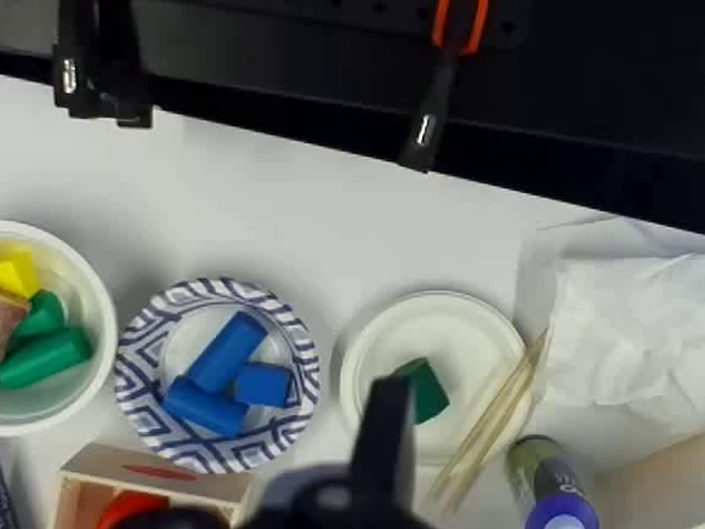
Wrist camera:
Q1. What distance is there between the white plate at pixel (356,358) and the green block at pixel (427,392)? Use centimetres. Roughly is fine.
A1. ~6 centimetres

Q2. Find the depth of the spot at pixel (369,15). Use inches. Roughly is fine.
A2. The spot at pixel (369,15) sits about 21 inches away.

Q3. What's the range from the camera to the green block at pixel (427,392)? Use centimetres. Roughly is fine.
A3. 70 centimetres, roughly.

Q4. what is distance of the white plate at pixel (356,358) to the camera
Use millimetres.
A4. Somewhere near 715 millimetres.

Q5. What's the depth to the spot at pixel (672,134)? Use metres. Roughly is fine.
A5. 0.55 metres.

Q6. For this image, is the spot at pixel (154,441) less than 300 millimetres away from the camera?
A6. no

